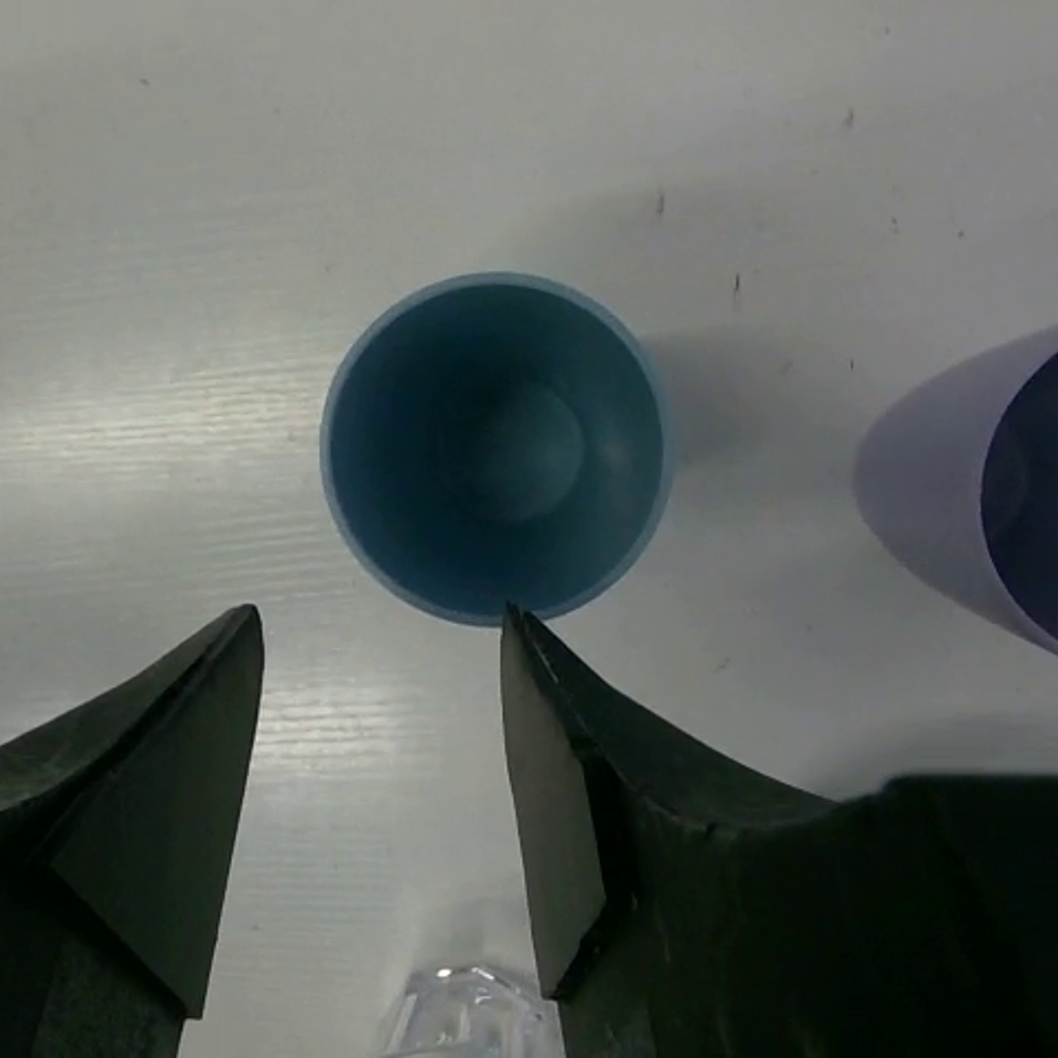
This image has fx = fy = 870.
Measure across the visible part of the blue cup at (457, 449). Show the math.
Physical size ≈ 7.7 cm
Edges: (322, 449), (673, 449)
Size in the image = 673 − 322 = 351 px
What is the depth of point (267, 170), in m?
0.298
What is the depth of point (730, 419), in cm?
28.1
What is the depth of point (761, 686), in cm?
28.7
